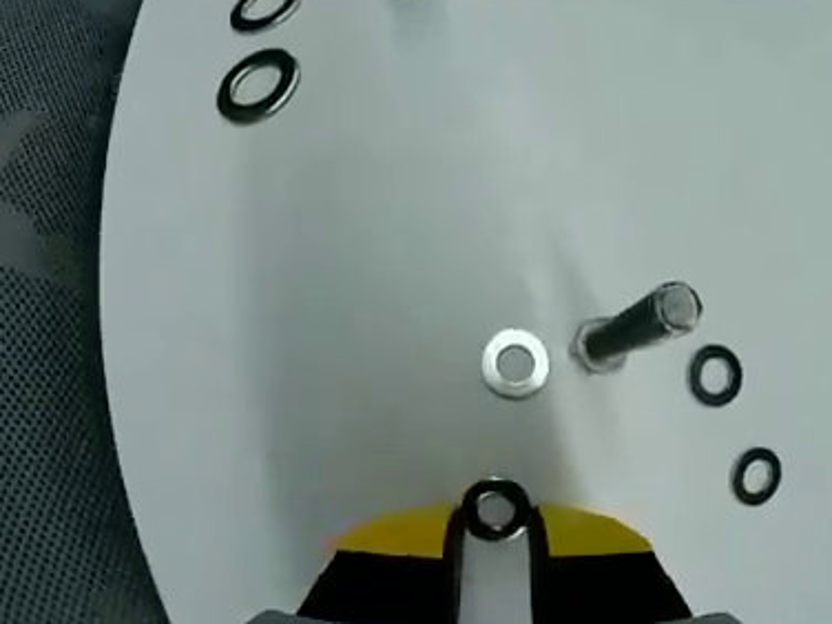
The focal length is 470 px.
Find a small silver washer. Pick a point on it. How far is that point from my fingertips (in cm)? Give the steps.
Where the fingertips would meet: at (515, 493), depth ≈ 12.8 cm
Small silver washer: at (510, 339), depth ≈ 13.6 cm
Forward = object depth − fingertip depth = 13.6 − 12.8 = 0.8 cm
Right of the fingertips ≈ -0.2 cm
Down from the fingertips ≈ -4.5 cm
Straight-line distance = √(forward² + right² + down²) = √(0.8² + (-0.2)² + (-4.5)²) = 4.6 cm
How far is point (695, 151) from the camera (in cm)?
15.0
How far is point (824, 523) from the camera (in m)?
0.12
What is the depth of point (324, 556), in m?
0.12
